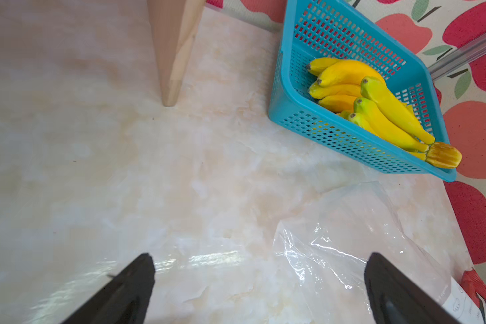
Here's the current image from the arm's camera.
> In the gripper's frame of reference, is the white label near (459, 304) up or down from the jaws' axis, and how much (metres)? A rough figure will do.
The TCP, moving up or down in gripper coordinates to center on the white label near (459, 304), needs to go 0.19 m down.
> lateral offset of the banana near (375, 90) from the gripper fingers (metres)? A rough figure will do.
0.17 m to the right to line up with the banana near (375, 90).
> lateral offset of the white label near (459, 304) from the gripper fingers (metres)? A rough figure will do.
0.23 m to the right to line up with the white label near (459, 304).
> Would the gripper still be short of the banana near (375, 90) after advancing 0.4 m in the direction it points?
No.
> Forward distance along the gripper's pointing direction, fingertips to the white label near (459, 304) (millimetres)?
Around 84 mm forward.
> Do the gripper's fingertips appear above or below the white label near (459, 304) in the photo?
The gripper's fingertips appear above the white label near (459, 304) in the photo.
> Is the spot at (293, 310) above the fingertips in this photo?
No.
